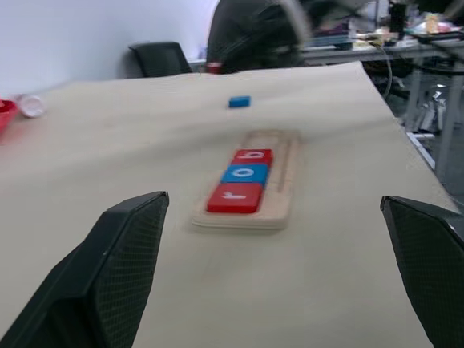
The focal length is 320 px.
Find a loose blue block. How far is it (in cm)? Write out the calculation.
Position in the image: (240, 100)
Opposite edges: (227, 103), (250, 101)
Size in pixels = √((250 − 227)² + (103 − 101)²) = 23 px
Actual size ≈ 3.0 cm
Depth = focal length × actual size ÷ size in pixels = 320 × 3.0 ÷ 23 = 41.7 cm
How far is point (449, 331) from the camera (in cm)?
6.6
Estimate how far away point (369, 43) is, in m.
1.17
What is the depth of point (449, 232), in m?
0.07
